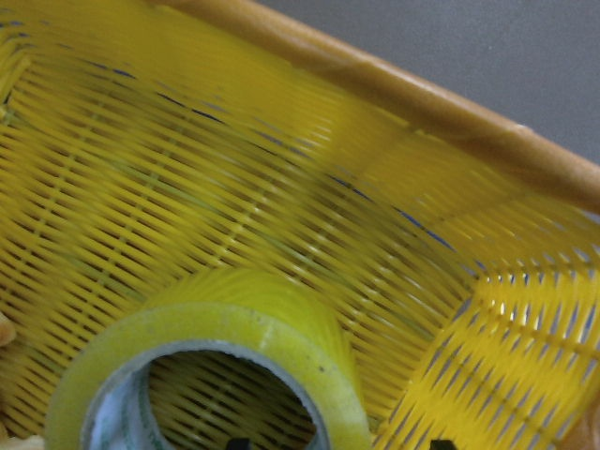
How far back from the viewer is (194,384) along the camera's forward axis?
18.8 centimetres

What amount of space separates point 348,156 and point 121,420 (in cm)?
13.0

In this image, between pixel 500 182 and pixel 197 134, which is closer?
pixel 500 182

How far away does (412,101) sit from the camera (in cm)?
11.7

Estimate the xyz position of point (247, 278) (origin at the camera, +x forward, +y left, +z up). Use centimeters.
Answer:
(16.3, 2.0, -2.1)

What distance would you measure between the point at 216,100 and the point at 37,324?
0.424ft

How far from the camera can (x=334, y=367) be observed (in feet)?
0.439

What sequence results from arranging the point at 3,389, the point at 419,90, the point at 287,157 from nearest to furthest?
the point at 419,90 → the point at 287,157 → the point at 3,389

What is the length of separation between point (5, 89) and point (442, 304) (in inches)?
8.13

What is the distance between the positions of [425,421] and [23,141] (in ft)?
0.676

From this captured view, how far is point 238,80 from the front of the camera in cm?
14.6

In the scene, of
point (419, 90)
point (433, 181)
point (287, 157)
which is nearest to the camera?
point (419, 90)

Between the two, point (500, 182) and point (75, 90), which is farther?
point (75, 90)

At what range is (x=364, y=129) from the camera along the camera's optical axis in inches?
5.43

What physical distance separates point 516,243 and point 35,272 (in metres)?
0.198

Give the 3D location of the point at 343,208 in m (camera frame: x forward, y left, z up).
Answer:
(0.177, -0.017, 0.006)

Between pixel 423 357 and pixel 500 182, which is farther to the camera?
pixel 423 357

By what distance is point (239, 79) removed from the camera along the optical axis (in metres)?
0.145

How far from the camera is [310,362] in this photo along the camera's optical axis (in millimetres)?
132

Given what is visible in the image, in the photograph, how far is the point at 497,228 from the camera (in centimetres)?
14.9

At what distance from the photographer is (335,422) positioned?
0.133 meters

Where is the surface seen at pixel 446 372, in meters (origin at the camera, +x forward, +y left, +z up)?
(0.170, -0.057, -0.059)

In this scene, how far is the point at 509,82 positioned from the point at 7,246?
0.746 ft
